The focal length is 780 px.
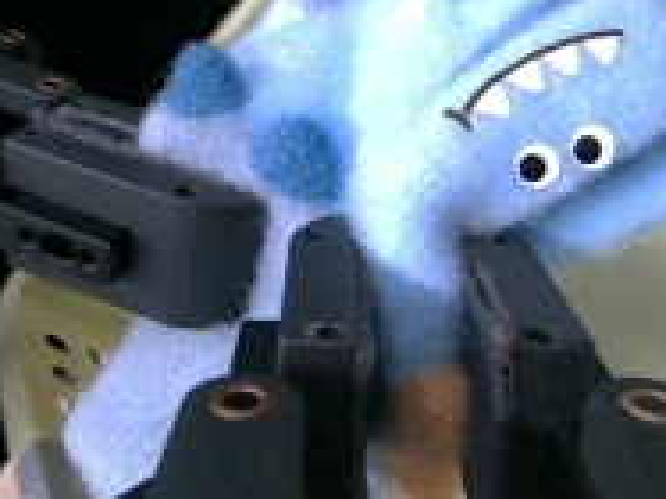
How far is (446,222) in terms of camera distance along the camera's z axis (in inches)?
3.62

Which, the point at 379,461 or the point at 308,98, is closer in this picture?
the point at 379,461

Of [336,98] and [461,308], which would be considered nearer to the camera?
[461,308]

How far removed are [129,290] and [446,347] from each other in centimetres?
5.9

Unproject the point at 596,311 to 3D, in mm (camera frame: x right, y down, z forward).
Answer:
(71, 17, 212)

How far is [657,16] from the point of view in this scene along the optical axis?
0.086 metres

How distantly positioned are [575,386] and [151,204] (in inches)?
2.79

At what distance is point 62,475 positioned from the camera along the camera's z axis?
176 millimetres

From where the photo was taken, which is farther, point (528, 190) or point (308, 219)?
point (308, 219)

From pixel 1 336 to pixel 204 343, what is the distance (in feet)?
0.403

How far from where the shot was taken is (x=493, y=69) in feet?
0.299

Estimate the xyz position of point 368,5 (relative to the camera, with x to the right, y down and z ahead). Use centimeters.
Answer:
(0.5, -3.7, 11.5)

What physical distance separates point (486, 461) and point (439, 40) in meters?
0.049

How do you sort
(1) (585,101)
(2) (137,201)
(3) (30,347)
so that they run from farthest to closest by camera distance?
(3) (30,347), (2) (137,201), (1) (585,101)

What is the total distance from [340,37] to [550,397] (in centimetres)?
7.6

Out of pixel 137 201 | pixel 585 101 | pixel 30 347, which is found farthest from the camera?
pixel 30 347

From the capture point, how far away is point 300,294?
80 millimetres

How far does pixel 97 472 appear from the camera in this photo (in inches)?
5.11

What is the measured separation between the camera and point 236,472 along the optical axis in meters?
0.054

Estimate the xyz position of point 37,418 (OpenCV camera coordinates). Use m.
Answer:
(-0.077, 0.044, 0.202)

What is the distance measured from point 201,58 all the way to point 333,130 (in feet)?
0.081

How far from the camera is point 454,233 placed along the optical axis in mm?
92

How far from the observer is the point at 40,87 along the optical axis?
14.3cm
